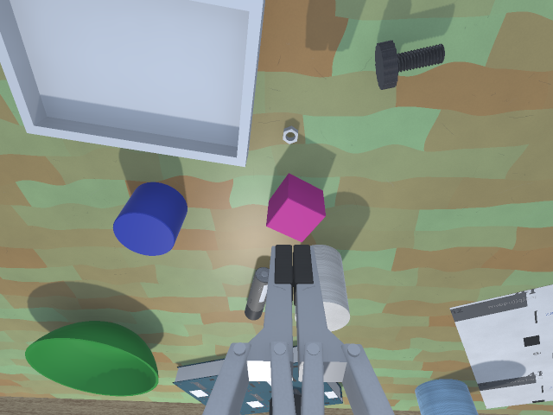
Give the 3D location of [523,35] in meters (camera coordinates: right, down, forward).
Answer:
(0.133, -0.093, 0.172)

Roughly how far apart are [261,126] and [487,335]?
350 millimetres

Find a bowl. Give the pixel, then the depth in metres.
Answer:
(95, 359), 0.417 metres

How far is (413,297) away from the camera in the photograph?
1.058 feet

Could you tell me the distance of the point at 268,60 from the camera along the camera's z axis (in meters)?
0.186

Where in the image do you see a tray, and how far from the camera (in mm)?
[136, 73], 191 mm

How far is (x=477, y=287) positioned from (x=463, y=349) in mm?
124

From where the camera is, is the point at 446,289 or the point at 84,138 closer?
the point at 84,138

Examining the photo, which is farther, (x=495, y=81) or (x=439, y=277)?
(x=439, y=277)

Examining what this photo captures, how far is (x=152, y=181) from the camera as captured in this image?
0.246 metres

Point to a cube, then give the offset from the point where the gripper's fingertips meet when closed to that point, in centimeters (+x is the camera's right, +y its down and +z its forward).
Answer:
(295,208), offset (0.5, -2.6, 4.5)

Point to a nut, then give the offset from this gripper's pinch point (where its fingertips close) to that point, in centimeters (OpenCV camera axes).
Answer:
[288,138], offset (-0.1, -7.3, 4.3)

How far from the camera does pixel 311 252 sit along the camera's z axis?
16.3 cm

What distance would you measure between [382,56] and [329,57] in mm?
32

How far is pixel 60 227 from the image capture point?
28.2 cm

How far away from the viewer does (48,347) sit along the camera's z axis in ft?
1.233

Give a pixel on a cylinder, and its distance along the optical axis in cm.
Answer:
(332, 286), 24.7 cm

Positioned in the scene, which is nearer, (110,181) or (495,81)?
(495,81)

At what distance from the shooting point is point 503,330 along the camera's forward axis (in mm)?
352

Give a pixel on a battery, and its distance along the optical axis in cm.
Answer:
[257,294], 30.1 cm

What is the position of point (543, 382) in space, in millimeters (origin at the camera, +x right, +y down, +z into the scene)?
(357, 234, 426)

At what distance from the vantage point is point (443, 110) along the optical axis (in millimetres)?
200

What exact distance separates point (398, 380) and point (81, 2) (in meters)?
0.523
